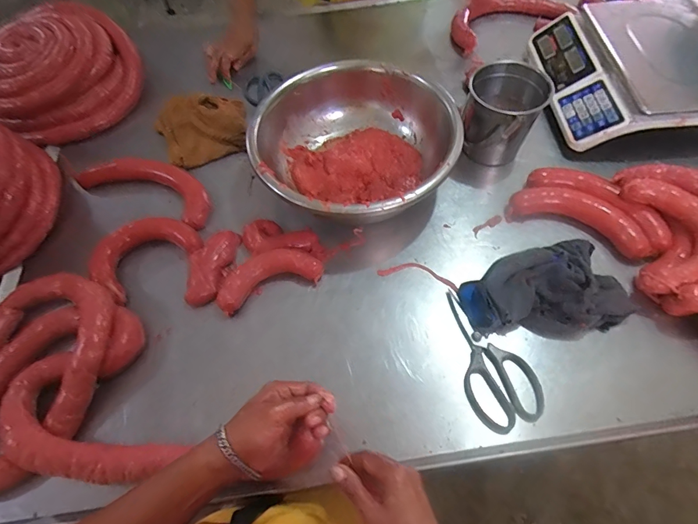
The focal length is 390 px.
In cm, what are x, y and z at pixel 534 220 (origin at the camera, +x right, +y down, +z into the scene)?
(31.2, -6.9, 66.5)

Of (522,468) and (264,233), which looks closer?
(264,233)

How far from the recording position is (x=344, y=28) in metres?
1.042

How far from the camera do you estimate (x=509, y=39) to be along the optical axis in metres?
0.912

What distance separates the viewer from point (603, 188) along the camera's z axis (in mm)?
651

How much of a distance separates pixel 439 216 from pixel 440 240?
4.8 cm

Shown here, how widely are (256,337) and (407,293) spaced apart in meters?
0.241

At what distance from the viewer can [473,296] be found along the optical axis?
0.601 m

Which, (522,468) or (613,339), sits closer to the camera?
(613,339)

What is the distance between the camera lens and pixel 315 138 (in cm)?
78.9

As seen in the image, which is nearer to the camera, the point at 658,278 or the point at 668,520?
the point at 658,278

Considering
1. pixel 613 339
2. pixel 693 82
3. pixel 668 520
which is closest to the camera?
pixel 613 339

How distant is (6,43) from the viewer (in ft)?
2.565

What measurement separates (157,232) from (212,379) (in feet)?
0.836

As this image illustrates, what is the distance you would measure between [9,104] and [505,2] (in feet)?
3.550

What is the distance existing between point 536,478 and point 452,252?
0.849 metres

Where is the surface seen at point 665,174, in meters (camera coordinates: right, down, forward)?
(0.495, -0.137, 0.617)

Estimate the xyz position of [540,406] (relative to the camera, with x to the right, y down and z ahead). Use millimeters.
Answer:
(256, 193, 528)

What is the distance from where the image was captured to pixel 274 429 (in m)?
0.404

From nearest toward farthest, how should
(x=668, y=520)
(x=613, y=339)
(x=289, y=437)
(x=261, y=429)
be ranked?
(x=261, y=429) → (x=289, y=437) → (x=613, y=339) → (x=668, y=520)

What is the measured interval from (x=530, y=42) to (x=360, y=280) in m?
0.662

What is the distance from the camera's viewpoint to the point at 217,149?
0.788 metres

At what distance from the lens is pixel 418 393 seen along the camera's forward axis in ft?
1.805
